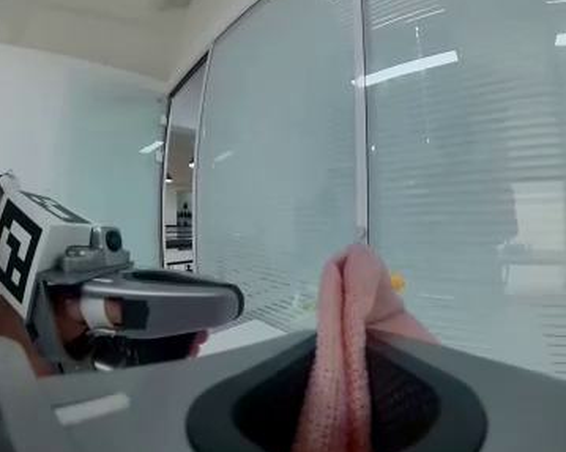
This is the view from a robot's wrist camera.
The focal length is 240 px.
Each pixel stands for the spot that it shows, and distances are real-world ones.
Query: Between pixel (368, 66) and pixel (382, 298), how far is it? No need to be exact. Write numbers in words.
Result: Twenty-nine inches.
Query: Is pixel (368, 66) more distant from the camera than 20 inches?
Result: Yes.
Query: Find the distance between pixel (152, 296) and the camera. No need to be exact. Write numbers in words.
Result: Five inches.
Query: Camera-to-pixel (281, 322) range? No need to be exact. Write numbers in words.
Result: Thirty-seven inches.
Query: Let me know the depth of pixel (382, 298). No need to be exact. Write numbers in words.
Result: Five inches.
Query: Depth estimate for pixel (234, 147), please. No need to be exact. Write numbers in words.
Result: Forty-six inches.
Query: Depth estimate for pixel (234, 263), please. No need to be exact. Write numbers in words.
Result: Forty-six inches.
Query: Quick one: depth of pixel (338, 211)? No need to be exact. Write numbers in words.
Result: Twenty-eight inches.
